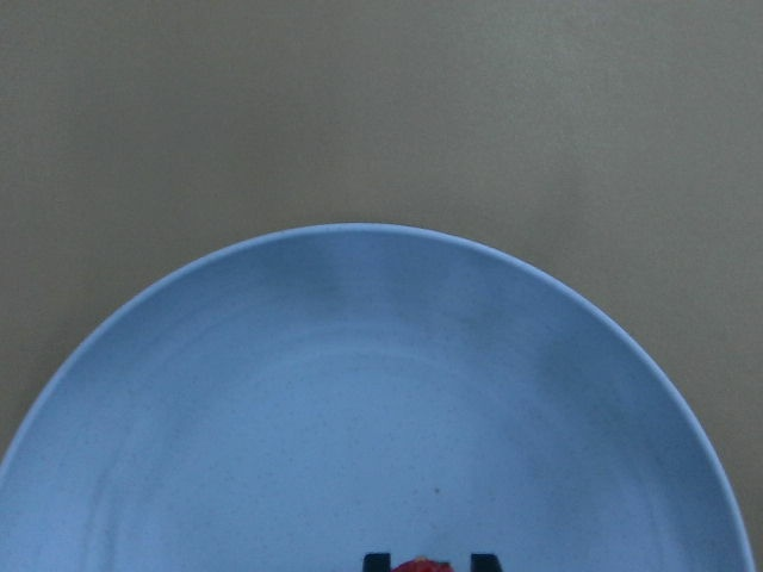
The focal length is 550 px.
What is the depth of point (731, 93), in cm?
20.4
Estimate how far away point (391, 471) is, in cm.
18.6
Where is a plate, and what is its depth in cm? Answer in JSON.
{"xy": [324, 396], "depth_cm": 19.0}
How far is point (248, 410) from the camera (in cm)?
18.9
